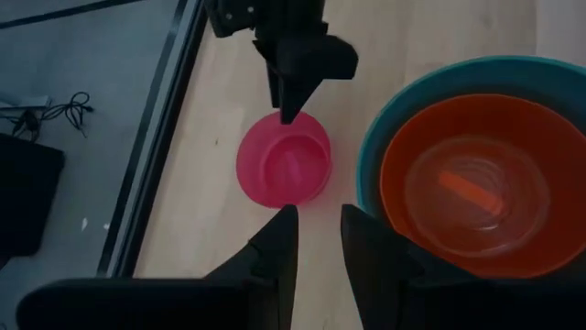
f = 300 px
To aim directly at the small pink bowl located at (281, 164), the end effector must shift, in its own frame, down.
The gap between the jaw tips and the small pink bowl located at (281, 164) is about 281 mm.
